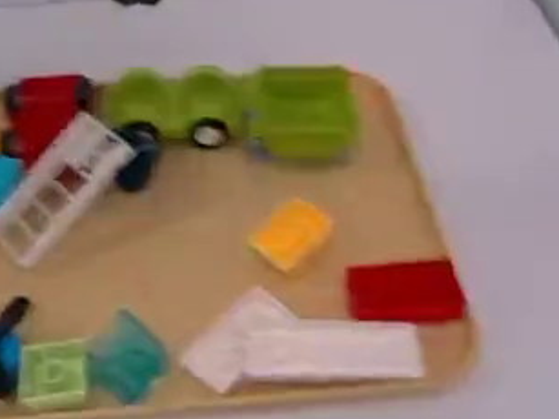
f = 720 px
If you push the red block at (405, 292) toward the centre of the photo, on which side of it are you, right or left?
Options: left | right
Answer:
right
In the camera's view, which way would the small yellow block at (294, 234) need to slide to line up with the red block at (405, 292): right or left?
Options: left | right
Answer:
right
